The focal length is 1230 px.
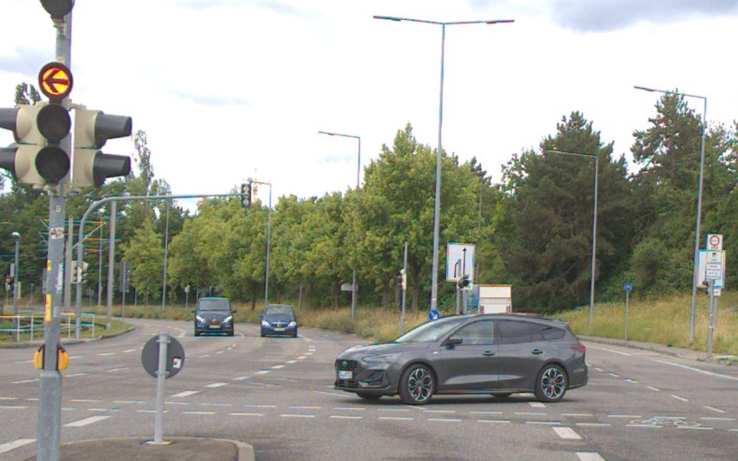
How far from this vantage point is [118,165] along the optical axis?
928 centimetres

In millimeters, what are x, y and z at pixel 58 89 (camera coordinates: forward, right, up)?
(9138, -2193, 951)

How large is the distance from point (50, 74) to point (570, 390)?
46.0 ft

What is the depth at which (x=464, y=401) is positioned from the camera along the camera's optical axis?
20788 millimetres

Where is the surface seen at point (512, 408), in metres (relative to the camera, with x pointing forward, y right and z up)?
(19.56, 2.30, -2.72)

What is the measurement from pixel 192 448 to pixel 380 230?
5078 cm

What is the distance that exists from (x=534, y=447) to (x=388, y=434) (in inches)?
84.2

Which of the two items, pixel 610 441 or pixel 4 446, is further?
pixel 610 441

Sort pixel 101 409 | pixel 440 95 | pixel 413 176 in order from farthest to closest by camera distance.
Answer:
pixel 413 176 > pixel 440 95 > pixel 101 409

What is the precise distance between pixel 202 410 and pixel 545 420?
5.08m

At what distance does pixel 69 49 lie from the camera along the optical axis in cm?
941

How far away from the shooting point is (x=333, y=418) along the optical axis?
56.6ft

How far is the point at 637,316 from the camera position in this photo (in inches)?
3081

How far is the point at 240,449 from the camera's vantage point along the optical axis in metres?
12.1

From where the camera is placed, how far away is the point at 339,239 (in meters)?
78.7

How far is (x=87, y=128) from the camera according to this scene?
9.37 metres

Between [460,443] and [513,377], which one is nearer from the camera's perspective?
[460,443]

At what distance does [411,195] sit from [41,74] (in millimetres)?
55423

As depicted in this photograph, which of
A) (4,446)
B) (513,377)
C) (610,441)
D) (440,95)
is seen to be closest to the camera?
(4,446)

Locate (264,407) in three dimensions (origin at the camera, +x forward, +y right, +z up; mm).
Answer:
(19151, -1605, -2592)

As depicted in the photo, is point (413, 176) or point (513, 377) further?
point (413, 176)

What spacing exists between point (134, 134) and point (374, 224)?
53664 mm

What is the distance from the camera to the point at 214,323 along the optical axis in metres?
61.9
